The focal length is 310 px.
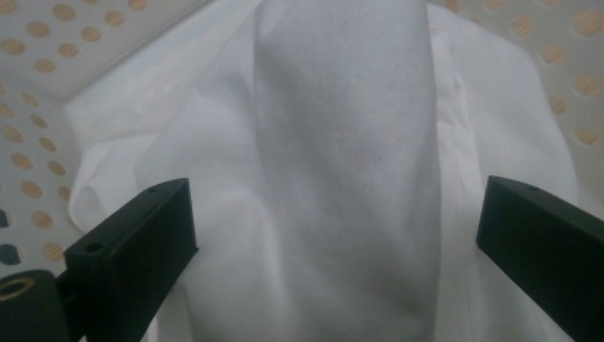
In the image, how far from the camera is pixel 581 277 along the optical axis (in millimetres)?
62

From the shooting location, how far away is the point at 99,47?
0.17 meters

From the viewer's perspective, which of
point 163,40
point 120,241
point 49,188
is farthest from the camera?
point 163,40

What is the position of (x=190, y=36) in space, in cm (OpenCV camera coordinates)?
(-6.6, -7.9, 18.0)

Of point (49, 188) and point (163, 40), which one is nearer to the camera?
point (49, 188)

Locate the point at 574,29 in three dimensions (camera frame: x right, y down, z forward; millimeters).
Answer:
(86, -45, 97)

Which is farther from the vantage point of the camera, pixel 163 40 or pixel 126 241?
pixel 163 40

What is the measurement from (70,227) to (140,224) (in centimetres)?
9.5

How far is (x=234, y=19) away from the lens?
178 mm

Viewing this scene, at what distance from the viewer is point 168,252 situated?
7.8cm

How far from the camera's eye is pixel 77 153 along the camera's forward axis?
0.17m

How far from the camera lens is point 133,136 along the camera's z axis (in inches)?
6.66

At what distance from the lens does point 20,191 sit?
124mm

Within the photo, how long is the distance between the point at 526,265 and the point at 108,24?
20.6 cm

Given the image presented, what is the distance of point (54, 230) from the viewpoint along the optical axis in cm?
12.7

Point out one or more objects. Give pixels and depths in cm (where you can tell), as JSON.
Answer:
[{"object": "white cloth", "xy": [342, 143]}, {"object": "perforated walls", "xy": [43, 43], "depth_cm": 15.4}]

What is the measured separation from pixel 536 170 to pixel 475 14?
0.224ft

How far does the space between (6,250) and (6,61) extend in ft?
0.34
